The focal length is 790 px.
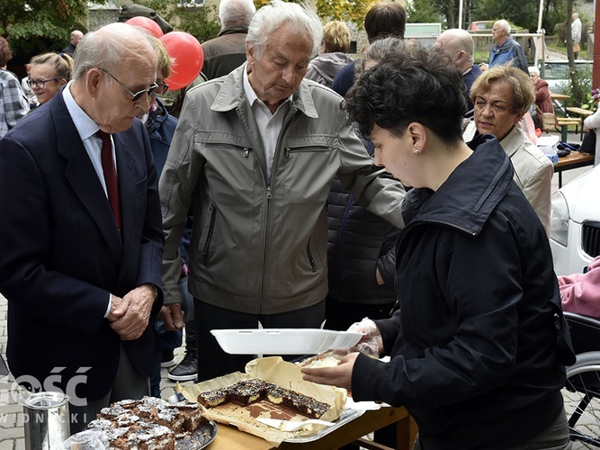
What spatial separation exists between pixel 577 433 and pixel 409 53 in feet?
8.26

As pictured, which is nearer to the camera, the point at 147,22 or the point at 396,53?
the point at 396,53

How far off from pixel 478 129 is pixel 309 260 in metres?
1.24

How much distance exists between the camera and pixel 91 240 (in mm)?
2652

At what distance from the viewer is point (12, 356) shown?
2.76m

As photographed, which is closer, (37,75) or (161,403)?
(161,403)

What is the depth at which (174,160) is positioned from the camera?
10.4 ft

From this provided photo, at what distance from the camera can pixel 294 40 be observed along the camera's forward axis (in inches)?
120

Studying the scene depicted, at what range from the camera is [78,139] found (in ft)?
8.64

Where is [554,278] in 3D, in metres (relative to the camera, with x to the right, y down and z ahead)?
(0.65, 0.14, 2.01)

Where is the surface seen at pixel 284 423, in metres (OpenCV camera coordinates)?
(-0.05, 0.63, 2.48)

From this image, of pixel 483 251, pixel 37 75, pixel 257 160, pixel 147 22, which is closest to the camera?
pixel 483 251

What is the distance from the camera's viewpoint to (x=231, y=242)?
123 inches

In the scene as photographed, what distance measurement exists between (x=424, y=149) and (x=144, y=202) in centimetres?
128

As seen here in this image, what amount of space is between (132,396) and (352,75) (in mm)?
2419

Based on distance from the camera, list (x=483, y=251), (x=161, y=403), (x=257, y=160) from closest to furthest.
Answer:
1. (x=483, y=251)
2. (x=161, y=403)
3. (x=257, y=160)

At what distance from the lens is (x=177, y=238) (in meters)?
3.33

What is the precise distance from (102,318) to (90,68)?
0.84 m

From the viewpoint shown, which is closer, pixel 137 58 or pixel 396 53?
pixel 396 53

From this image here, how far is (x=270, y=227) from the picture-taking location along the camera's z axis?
311 centimetres

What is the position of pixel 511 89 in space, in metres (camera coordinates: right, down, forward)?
(1.02, -0.65, 3.82)

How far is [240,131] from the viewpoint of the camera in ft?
10.2

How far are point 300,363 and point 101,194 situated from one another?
3.08 ft
